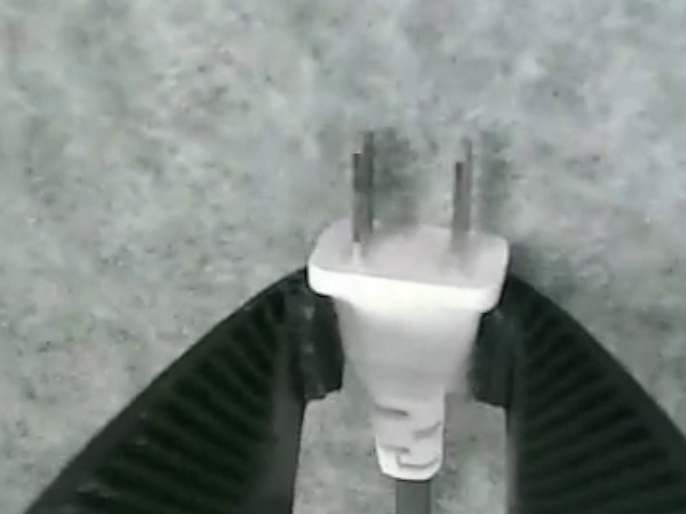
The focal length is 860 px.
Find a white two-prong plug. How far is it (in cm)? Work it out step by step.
Position in the image: (405, 282)
Edge pixels: (307, 268), (477, 327)
Apparent span = sqrt((477 - 307)^2 + (327 - 268)^2) = 180 px
True span: about 2.3 cm
Depth = focal length * true span / apparent span = 860 * 2.3 / 180 = 11.0 cm
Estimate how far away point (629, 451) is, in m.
0.090
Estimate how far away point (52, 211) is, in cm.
11.8
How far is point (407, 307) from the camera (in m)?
0.108
